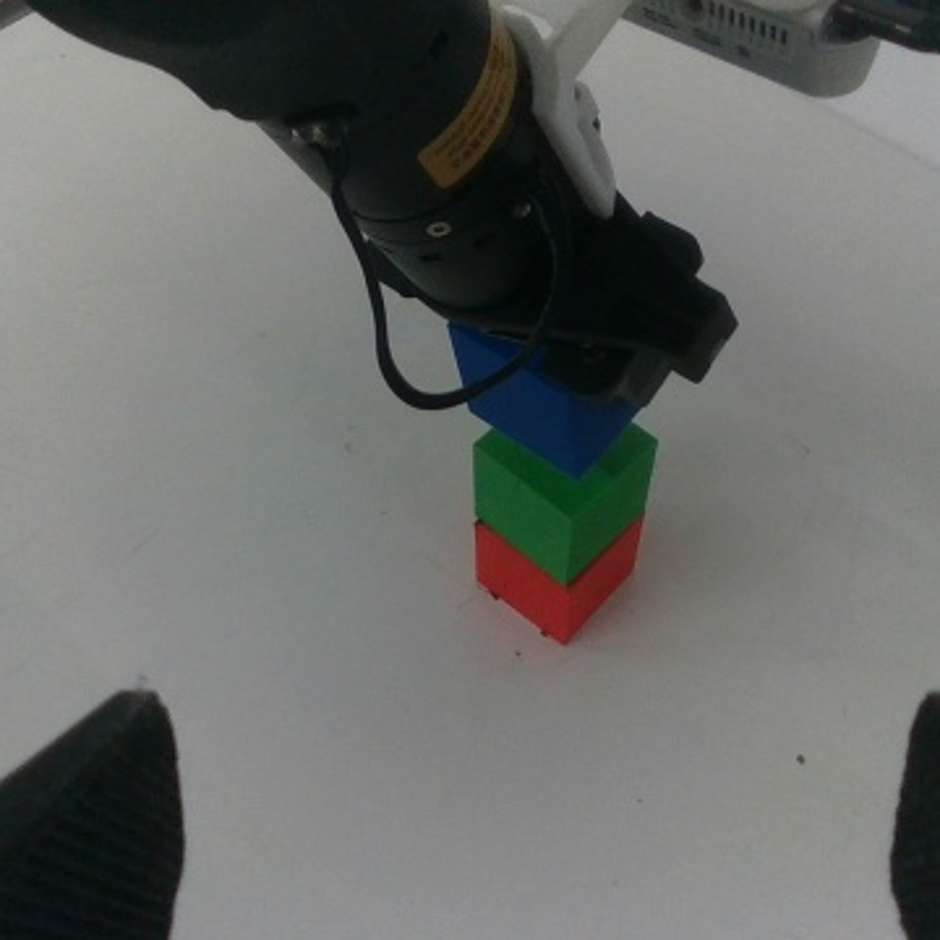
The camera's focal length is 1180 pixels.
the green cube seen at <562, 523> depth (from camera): 17 inches
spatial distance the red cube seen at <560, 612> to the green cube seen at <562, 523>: 3 inches
